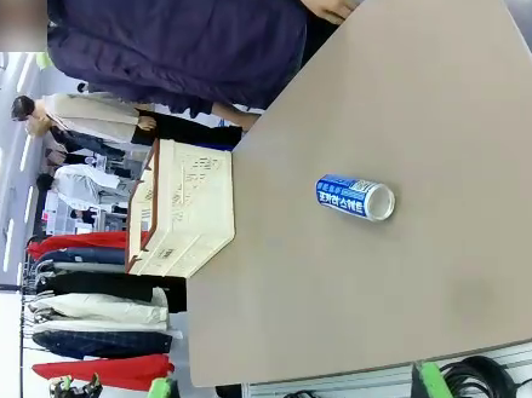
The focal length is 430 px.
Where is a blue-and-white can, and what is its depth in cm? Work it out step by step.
Location: (367, 200)
Endpoints: (351, 212), (358, 179)
Size in pixels = √((358 − 351)² + (212 − 179)²) = 34 px
Physical size ≈ 4.7 cm
Depth = focal length × physical size ÷ size in pixels = 430 × 4.7 ÷ 34 = 59.4 cm
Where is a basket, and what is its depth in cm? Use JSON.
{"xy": [181, 203], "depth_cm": 100.5}
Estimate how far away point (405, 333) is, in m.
0.549
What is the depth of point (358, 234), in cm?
65.2
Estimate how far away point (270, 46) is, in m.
0.904
